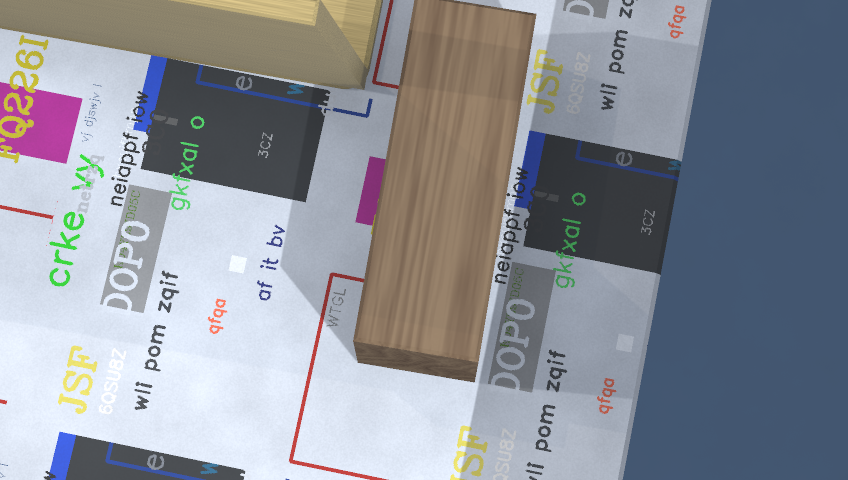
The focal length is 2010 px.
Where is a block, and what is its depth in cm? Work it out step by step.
Pixel: (444, 189)
Endpoints: (382, 177), (505, 198)
Span in pixels = sqrt((505 - 382)^2 + (198 - 177)^2) = 125 px
Physical span ≈ 4.6 cm
Depth = focal length * physical span / span in pixels = 2010 * 4.6 / 125 = 74.0 cm
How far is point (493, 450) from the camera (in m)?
0.777
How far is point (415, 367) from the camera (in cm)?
76.8
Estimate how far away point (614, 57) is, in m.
0.809
